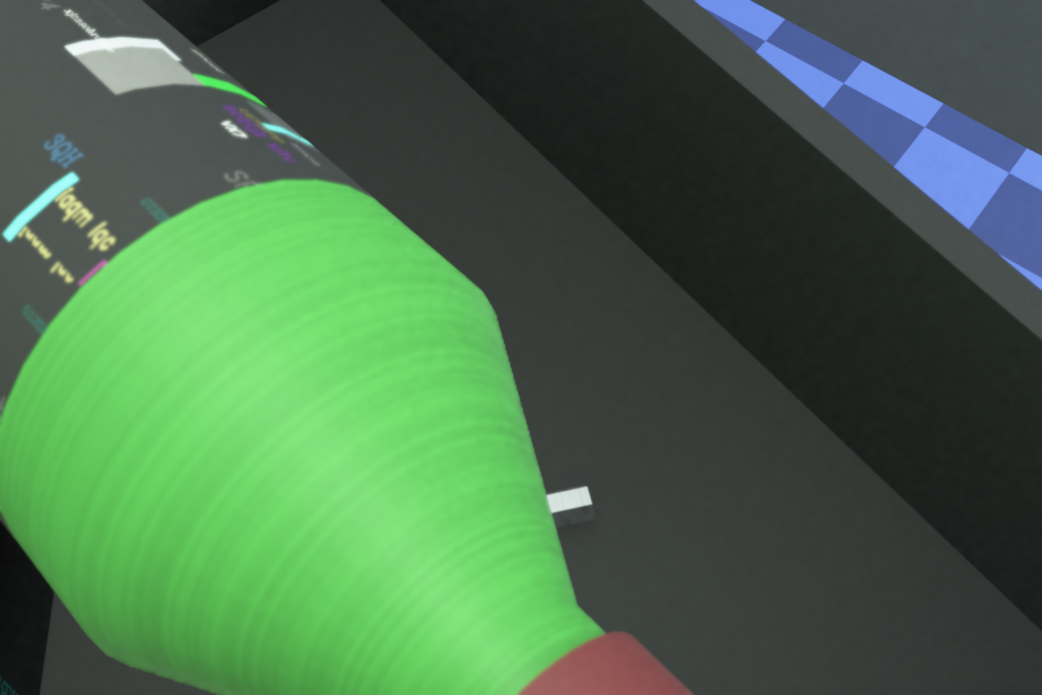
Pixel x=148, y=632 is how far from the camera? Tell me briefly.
17 centimetres.
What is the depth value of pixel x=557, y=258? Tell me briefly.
Around 32 centimetres.
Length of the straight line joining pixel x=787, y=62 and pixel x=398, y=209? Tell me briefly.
About 11 centimetres apart.
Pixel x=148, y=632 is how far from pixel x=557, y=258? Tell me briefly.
I'd say 17 centimetres.
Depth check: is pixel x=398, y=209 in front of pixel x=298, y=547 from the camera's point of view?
nope
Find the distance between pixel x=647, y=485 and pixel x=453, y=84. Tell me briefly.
About 12 centimetres, straight-line.
